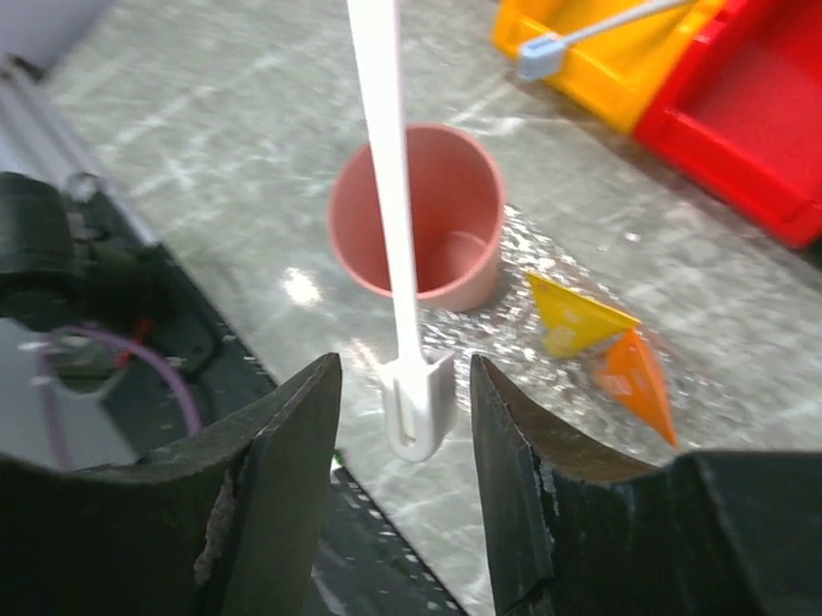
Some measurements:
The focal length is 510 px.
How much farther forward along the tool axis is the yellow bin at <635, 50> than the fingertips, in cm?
28.8
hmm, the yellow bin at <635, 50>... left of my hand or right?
right
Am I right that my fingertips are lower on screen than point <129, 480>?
no
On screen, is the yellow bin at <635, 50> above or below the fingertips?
above
